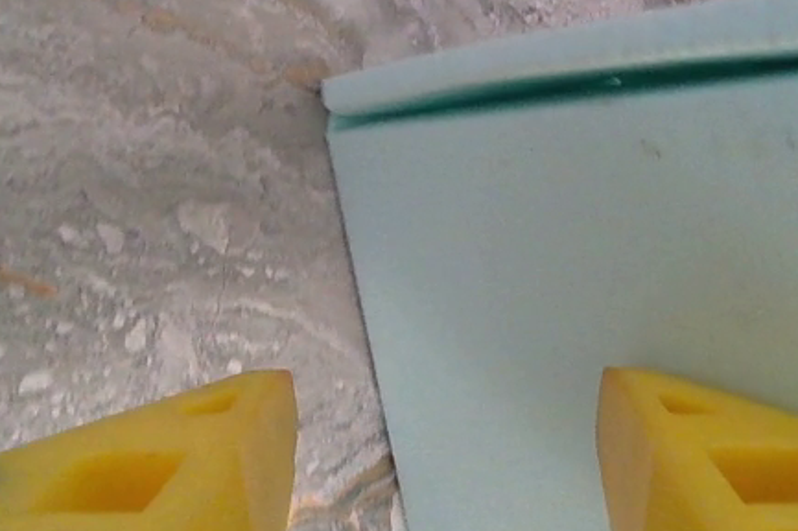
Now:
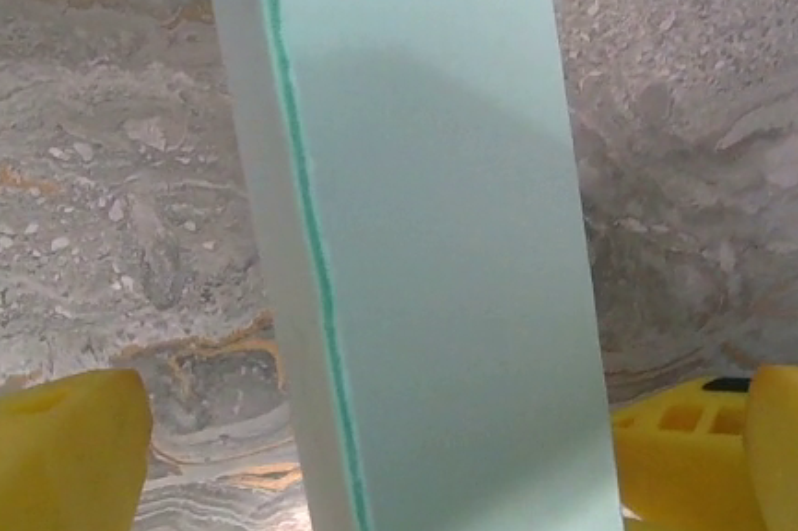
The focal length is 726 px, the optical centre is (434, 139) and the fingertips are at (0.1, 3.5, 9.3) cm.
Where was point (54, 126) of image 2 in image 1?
[76, 192]
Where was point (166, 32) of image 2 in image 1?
[261, 92]
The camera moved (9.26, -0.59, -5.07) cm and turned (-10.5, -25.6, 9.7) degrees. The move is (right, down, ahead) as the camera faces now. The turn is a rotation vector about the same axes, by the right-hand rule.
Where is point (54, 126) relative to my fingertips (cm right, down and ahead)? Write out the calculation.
In image 1: (76, 192)
Lens distortion: small
Corrected for the turn = (76, 192) rotated by (10.5, 25.6, -9.7) degrees = (427, 86)
Disparity in x = 427 - 54 = 373 px
Pixels from centre = 427 - 434 = -7 px
Depth = (focal length * move right - pixels from centre * move ahead) / disparity = (726 * 9.26 - (-7) * (-5.07)) / 373 = (6722.76 - 35.49) / 373 = 6687.27 / 373 = 17.9 cm
Right of the camera = (x - centre x) * depth / focal length = (54 - 434) * 17.9 / 726 = -9.4 cm
Down from the camera = (y - centre y) * depth / focal length = (126 - 139) * 17.9 / 726 = -0.3 cm
Offset = (right, down, depth) - fingertips = (-9.4, -0.3, 17.9) - (0.1, 3.5, 9.3) = (-9.5, -3.8, 8.6) cm
Between the fingers? no
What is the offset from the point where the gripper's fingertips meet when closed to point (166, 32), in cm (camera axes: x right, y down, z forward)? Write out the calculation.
In image 1: (261, 92)
Lens distortion: small
Corrected for the turn = (261, 92) rotated by (10.5, 25.6, -9.7) degrees = (573, -43)
Disparity in x = 573 - 166 = 407 px
Pixels from centre = 573 - 434 = 139 px
Depth = (focal length * move right - pixels from centre * move ahead) / disparity = (726 * 9.26 - 139 * (-5.07)) / 407 = (6722.76 - (-704.73)) / 407 = 7427.49 / 407 = 18.2 cm
Right of the camera = (x - centre x) * depth / focal length = (166 - 434) * 18.2 / 726 = -6.7 cm
Down from the camera = (y - centre y) * depth / focal length = (32 - 139) * 18.2 / 726 = -2.7 cm
Offset = (right, down, depth) - fingertips = (-6.7, -2.7, 18.2) - (0.1, 3.5, 9.3) = (-6.8, -6.2, 8.9) cm
Between the fingers? no
